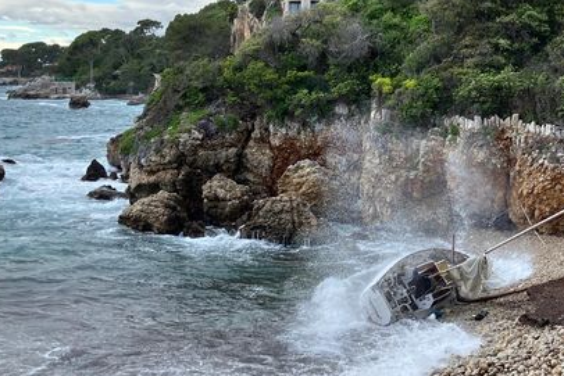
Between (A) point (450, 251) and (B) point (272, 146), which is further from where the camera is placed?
(B) point (272, 146)

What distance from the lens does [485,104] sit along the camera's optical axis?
2537 centimetres

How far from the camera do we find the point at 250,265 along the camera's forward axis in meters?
25.1

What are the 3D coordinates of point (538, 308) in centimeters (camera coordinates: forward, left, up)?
(1768, -654, -309)

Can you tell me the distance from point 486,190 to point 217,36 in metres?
29.9

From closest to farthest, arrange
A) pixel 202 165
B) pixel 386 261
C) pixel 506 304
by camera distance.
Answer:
pixel 506 304
pixel 386 261
pixel 202 165

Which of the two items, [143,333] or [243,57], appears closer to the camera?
[143,333]

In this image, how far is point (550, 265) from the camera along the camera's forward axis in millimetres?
20615

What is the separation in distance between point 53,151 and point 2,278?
115 ft

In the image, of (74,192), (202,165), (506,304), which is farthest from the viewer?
(74,192)

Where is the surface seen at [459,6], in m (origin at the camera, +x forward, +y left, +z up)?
(28.54, -7.24, 7.45)

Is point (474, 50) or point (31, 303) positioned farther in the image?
point (474, 50)

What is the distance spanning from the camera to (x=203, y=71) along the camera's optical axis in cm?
3587

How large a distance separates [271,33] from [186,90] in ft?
16.7

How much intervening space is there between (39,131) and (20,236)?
46.8 metres

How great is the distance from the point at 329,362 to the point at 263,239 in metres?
12.0

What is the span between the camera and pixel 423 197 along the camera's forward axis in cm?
2713

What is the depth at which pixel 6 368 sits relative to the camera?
16918 mm

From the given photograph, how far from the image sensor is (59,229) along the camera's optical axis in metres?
30.7

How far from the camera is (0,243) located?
28.5 meters

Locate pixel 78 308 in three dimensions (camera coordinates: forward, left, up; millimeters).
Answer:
(21033, 5877, -3503)

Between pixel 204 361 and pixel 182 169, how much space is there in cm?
1595

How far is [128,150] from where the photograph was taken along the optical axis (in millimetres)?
39237
